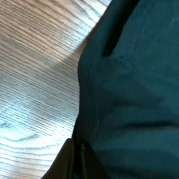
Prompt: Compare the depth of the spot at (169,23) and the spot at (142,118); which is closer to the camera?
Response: The spot at (169,23)

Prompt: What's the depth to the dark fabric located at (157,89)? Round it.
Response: 19 cm

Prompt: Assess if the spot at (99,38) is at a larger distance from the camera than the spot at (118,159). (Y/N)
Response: N

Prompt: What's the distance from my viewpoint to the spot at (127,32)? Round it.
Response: 17 cm

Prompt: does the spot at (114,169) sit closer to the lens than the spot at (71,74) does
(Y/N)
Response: N

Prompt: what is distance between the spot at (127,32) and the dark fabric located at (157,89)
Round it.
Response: 8 cm

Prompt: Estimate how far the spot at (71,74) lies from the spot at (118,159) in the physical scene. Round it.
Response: 13 cm

